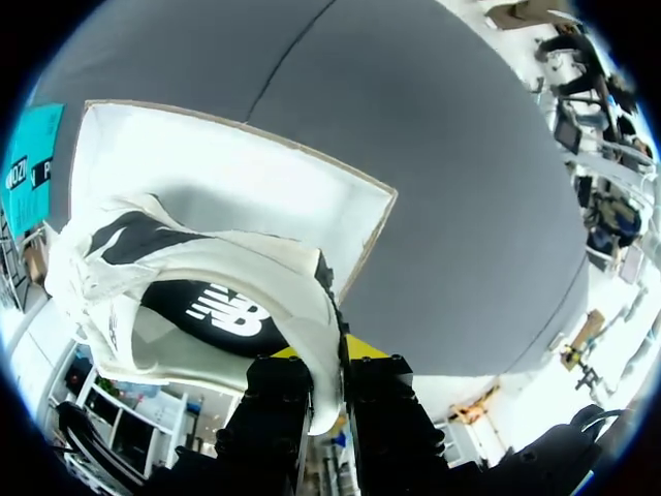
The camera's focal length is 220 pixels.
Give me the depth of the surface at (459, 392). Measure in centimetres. 233.9
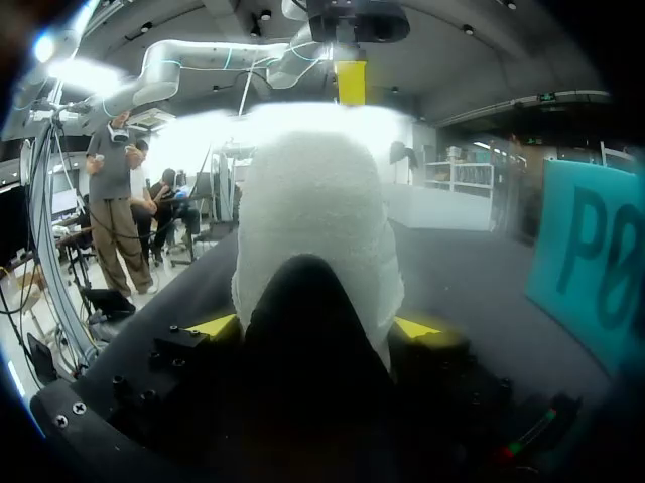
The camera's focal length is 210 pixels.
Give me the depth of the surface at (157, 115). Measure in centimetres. 263.5
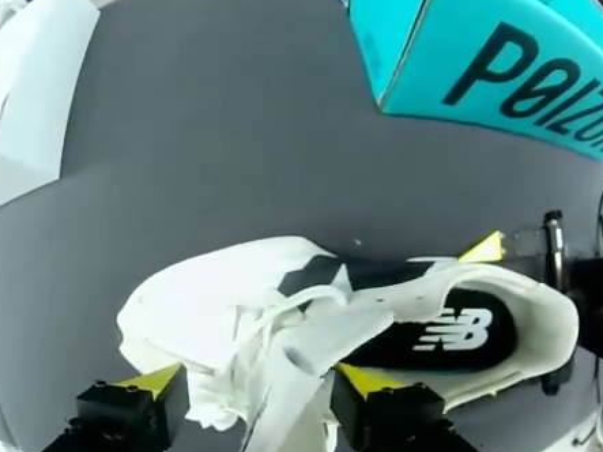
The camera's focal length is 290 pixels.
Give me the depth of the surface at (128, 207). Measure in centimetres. 21.6
